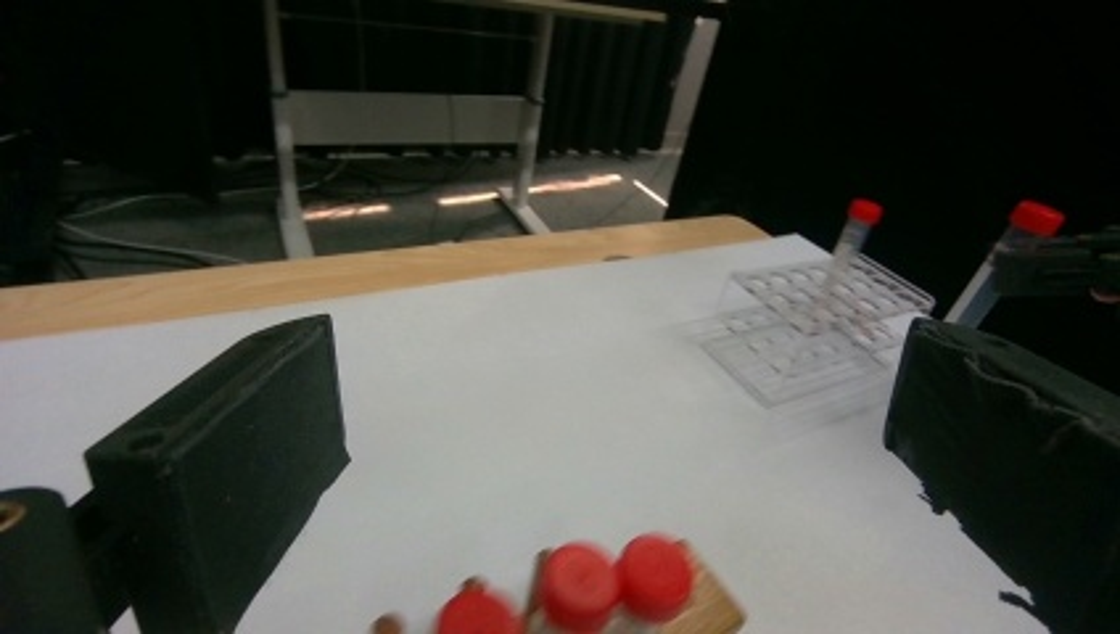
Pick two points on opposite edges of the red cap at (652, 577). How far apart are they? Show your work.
True size ≈ 2.0 cm
Opposite edges: (619, 561), (687, 595)
Size in pixels = sqrt((687 - 619)^2 + (595 - 561)^2) = 76 px
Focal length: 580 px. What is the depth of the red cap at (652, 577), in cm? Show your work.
Depth = focal length * true size / size in pixels = 580 * 2.0 / 76 = 15.3 cm
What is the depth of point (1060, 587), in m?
0.063
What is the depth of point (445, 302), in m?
0.465
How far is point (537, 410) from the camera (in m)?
0.384
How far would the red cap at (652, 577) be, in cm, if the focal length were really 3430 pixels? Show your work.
Depth = focal length * true size / size in pixels = 3430 * 2.0 / 76 = 90.3 cm
